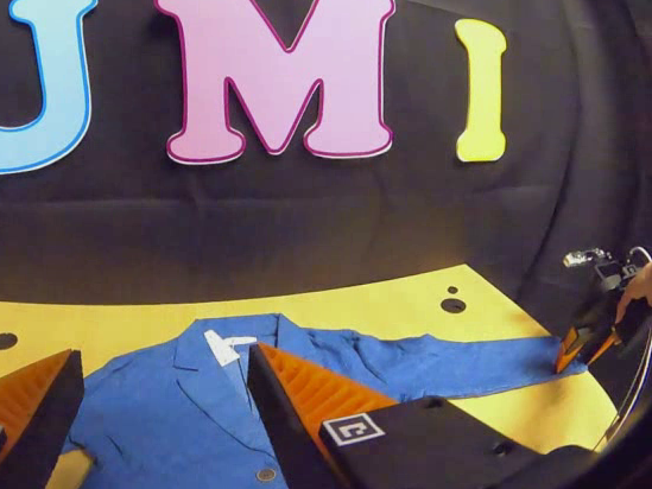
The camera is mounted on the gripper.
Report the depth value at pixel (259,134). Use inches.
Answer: Roughly 19.0 inches from the viewpoint.
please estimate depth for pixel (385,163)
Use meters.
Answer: Close to 0.600 meters.
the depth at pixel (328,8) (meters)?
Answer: About 0.422 meters from the camera.
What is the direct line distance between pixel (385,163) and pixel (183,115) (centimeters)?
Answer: Around 32.6 centimeters.
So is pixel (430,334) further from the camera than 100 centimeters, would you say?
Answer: nope
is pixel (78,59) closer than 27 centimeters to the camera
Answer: nope
